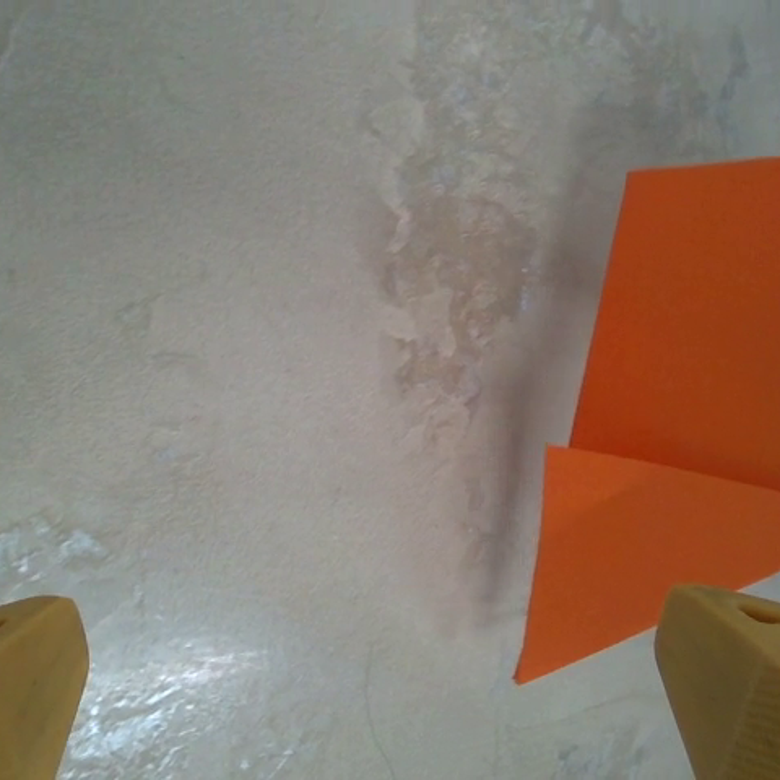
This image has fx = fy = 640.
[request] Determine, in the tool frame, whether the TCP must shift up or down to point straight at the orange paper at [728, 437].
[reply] Down.
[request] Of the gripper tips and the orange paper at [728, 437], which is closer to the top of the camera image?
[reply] The orange paper at [728, 437].
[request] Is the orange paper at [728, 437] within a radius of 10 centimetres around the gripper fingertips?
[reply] No.
